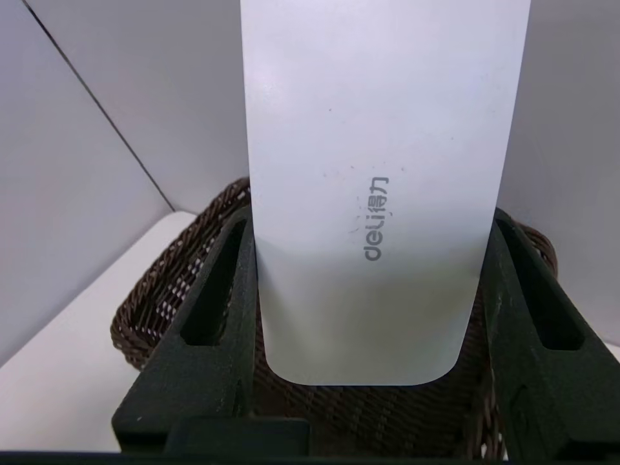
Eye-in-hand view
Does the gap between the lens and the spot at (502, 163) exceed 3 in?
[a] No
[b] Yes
b
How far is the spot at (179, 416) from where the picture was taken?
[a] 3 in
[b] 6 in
a
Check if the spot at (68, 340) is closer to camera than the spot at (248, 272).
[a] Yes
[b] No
b
